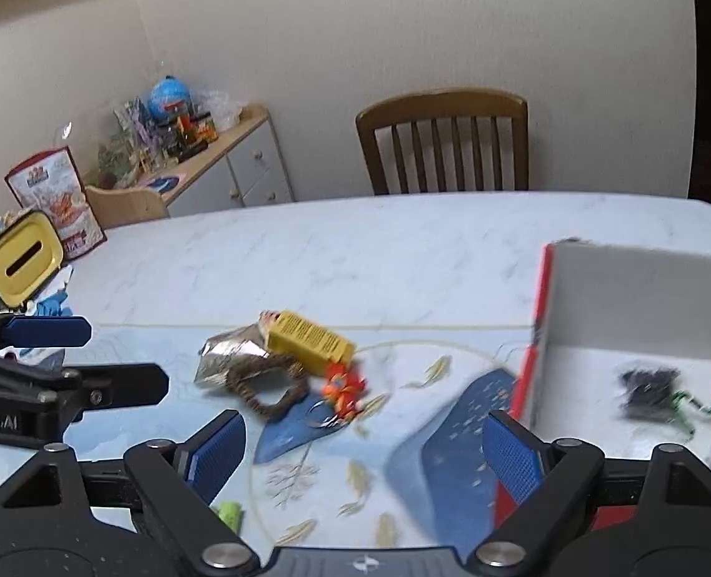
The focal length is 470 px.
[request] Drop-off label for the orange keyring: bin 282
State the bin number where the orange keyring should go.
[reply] The orange keyring should go in bin 282.
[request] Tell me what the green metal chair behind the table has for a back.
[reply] Vertical slats, but it's brown wood.
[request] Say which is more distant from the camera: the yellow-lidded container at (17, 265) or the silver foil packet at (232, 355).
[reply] The yellow-lidded container.
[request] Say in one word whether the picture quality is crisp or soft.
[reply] Soft
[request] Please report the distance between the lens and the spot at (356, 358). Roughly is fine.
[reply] 45cm.
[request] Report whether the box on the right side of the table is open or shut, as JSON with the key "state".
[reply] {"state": "open"}
